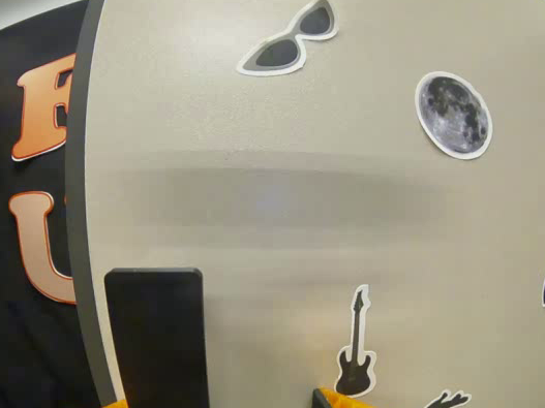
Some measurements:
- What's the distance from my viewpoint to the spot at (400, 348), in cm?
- Approximately 14.2 centimeters.
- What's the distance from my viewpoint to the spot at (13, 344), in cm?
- Approximately 55.8 centimeters.
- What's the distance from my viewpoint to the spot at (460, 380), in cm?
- Approximately 14.7 centimeters.
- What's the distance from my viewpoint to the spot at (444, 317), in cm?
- Approximately 14.6 centimeters.
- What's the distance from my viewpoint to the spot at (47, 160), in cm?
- Approximately 60.1 centimeters.
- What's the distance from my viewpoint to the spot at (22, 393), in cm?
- Approximately 53.8 centimeters.
